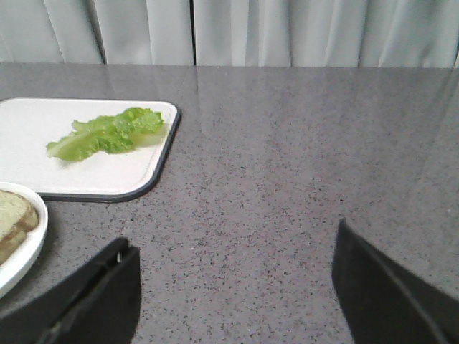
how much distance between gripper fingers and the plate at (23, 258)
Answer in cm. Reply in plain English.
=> roughly 29.3cm
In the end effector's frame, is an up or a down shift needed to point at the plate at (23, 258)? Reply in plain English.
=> It's down in the gripper's frame.
